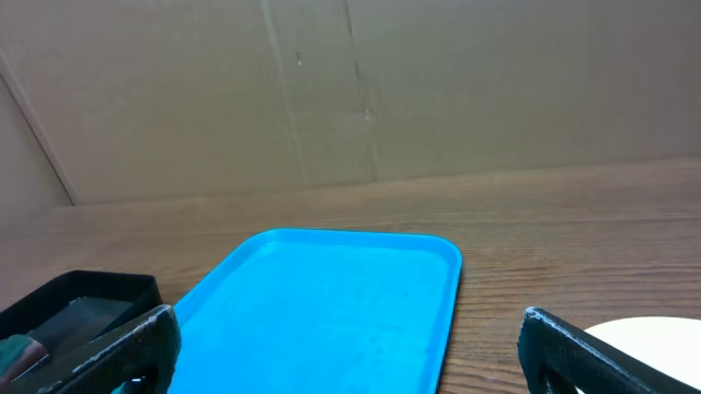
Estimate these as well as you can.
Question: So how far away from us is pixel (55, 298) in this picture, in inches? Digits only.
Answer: 18.3

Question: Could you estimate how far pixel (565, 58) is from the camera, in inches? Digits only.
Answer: 19.6

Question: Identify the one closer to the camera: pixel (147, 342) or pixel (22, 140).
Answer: pixel (147, 342)

